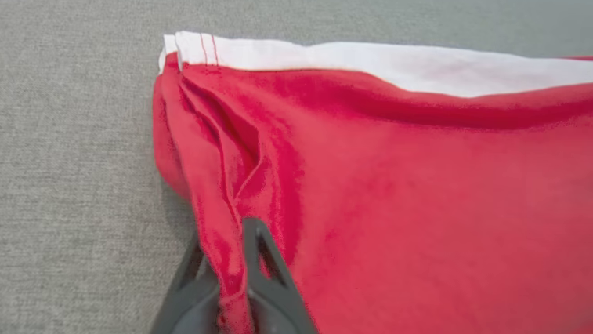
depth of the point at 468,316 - 12.8 cm.
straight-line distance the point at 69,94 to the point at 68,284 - 9.4 cm.
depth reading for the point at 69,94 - 16.4 cm.
